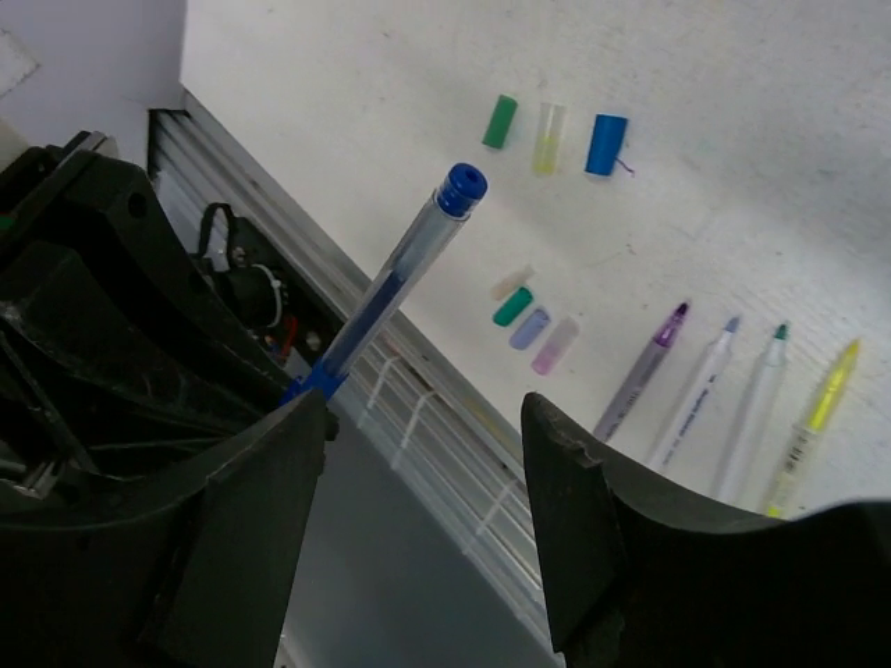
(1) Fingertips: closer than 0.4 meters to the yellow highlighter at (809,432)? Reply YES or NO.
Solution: YES.
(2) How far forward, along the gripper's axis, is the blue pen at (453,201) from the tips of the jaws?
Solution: About 0.9 centimeters, forward only.
